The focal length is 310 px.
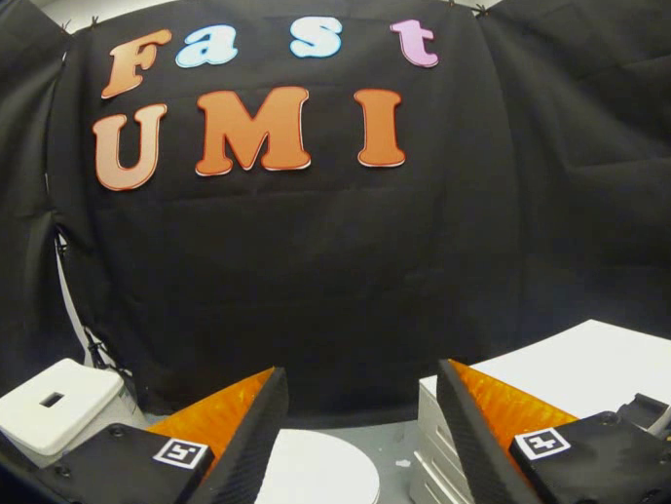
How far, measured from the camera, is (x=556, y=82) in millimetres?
780

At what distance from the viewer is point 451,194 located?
110.9 centimetres

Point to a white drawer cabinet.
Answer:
[584, 367]

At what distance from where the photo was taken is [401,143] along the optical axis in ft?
3.42

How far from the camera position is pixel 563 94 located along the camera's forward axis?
0.78 meters

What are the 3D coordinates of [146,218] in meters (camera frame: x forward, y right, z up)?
(0.996, -0.698, 0.128)

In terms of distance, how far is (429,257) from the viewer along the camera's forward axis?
1154 millimetres

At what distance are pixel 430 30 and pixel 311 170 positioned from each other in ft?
2.89

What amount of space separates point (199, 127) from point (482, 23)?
4.579ft

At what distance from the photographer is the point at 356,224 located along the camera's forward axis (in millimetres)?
1093

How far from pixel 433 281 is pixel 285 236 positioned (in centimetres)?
59.5

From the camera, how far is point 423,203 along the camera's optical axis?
110.0 cm

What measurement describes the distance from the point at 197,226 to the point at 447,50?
1271mm

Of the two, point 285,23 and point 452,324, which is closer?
point 285,23

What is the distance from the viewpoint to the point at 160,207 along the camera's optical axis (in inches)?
39.04

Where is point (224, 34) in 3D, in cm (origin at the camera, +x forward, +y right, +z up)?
(83.8, -44.4, 91.8)

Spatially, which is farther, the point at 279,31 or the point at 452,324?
the point at 452,324
